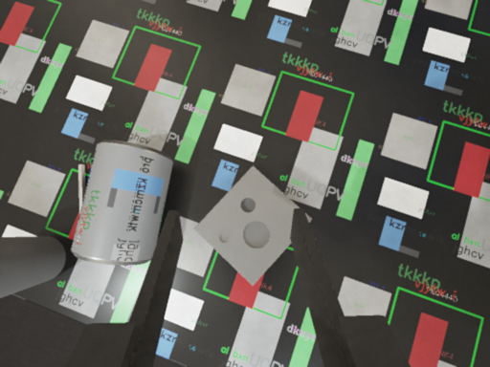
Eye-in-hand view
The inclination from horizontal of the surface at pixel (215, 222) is 0°.
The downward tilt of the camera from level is 82°.
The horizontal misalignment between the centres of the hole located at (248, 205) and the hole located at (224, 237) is 4.3cm.
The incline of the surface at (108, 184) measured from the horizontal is 2°.
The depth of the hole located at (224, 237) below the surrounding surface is 0.3cm.
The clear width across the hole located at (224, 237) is 1.0cm.
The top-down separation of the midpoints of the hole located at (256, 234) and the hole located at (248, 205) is 3.3cm.
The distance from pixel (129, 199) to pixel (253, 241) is 13.1cm.
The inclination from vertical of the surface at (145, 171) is 46°.
